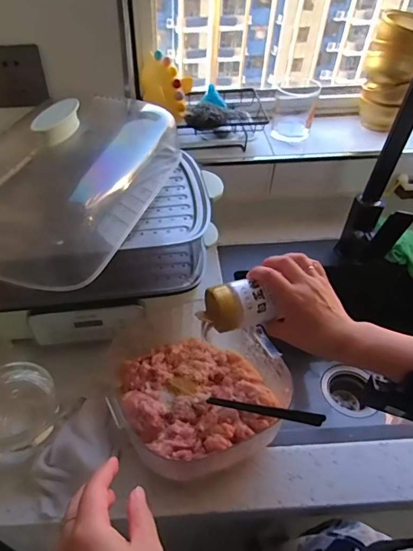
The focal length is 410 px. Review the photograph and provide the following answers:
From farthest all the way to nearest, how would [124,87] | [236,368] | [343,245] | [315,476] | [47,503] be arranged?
[343,245]
[124,87]
[236,368]
[315,476]
[47,503]

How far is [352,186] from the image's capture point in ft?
2.52

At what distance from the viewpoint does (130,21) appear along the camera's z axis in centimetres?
59.5

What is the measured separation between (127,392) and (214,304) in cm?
17.8

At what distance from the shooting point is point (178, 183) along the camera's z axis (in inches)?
22.97

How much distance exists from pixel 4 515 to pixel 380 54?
86.2 centimetres

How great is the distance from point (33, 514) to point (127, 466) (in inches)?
4.65

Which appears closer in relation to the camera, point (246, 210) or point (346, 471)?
point (346, 471)

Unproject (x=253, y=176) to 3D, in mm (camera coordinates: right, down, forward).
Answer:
(80, -173, 744)

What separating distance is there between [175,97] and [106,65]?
13.9 centimetres

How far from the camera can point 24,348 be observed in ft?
1.88

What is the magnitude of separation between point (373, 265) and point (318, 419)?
42.6 centimetres

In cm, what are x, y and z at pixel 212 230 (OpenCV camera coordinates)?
(0.6, -6.6, 62.3)

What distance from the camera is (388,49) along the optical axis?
0.70m

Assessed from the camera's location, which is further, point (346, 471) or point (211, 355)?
point (211, 355)

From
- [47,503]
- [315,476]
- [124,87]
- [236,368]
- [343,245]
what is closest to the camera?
[47,503]

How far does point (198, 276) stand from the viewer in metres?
0.57

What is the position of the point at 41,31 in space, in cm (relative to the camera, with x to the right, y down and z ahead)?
(-22.7, -33.1, 55.2)

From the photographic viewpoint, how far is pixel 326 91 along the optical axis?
0.82m

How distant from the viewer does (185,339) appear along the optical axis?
58.3 cm

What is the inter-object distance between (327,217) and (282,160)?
0.451ft

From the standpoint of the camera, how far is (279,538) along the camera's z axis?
27.02 inches

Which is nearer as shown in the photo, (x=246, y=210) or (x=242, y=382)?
(x=242, y=382)
